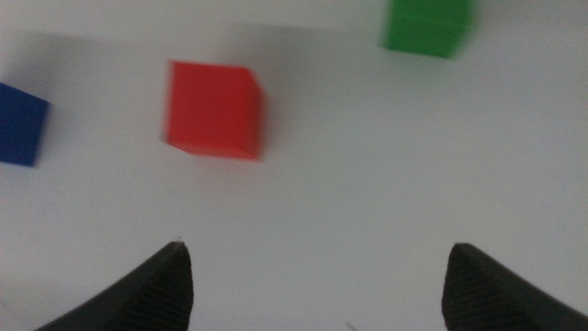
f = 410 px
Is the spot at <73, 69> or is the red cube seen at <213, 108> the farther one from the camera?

The spot at <73, 69>

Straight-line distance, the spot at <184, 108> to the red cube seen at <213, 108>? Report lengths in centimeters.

Approximately 1.7 cm

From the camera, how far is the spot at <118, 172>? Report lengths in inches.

Approximately 12.0 in

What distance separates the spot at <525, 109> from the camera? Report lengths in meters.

Approximately 0.291 m

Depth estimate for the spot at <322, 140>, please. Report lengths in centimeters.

Approximately 29.8 cm

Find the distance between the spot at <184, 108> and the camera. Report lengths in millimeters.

Approximately 243 mm

